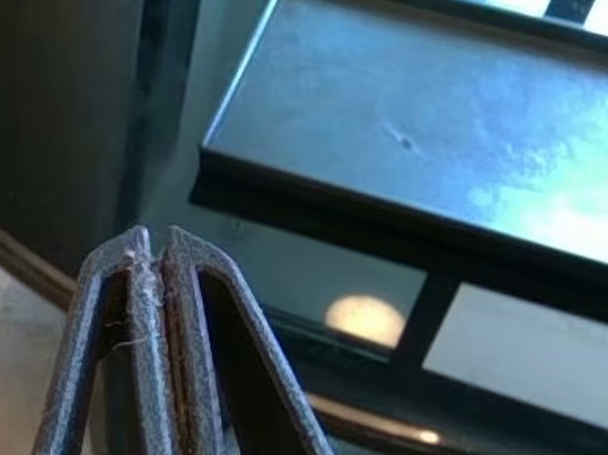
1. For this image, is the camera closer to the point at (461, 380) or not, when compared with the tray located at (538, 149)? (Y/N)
Y
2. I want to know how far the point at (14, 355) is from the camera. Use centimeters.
100.7 centimeters
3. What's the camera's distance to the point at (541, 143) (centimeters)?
67.2 centimeters
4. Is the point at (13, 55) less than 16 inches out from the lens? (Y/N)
N
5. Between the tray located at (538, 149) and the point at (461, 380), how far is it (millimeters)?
203 millimeters
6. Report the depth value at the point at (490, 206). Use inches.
24.2 inches
